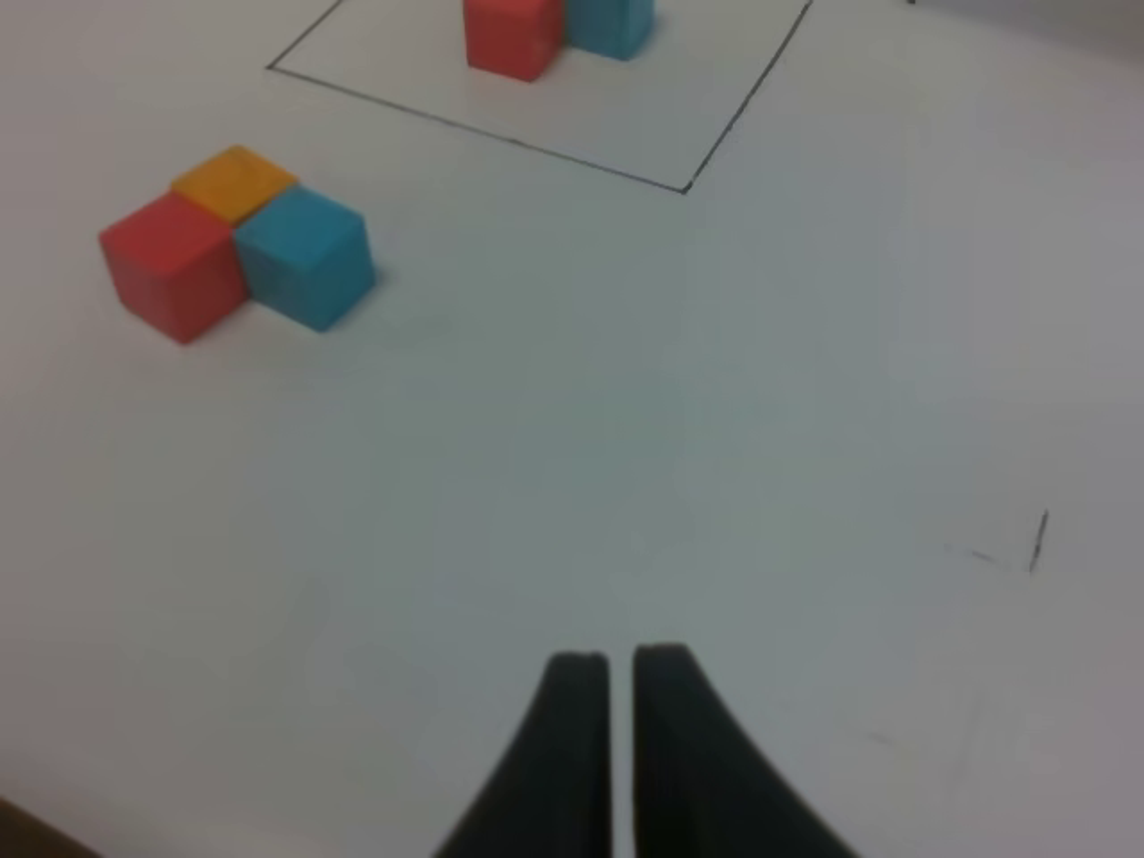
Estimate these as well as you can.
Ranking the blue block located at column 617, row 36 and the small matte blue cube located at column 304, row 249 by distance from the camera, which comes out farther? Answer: The blue block is farther.
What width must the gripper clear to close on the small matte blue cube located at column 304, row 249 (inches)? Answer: About 2.2 inches across.
